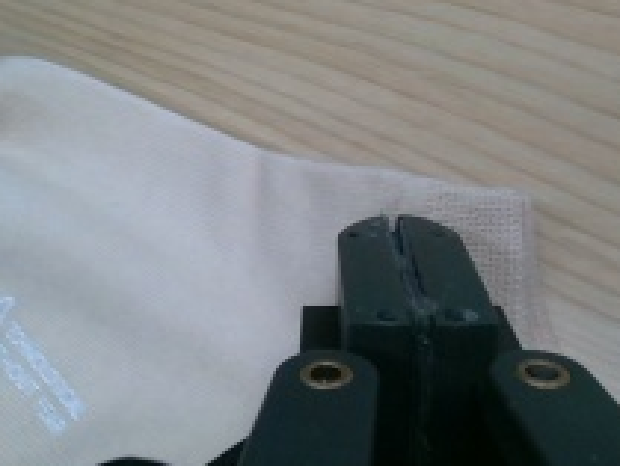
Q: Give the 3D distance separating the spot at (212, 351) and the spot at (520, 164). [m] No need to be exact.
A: 0.07 meters.
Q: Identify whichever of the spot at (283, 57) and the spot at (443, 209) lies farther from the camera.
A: The spot at (283, 57).
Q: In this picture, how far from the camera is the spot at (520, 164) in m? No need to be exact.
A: 0.12 meters.
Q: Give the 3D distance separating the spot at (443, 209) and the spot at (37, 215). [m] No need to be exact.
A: 0.09 meters.
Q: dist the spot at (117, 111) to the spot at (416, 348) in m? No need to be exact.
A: 0.11 meters.
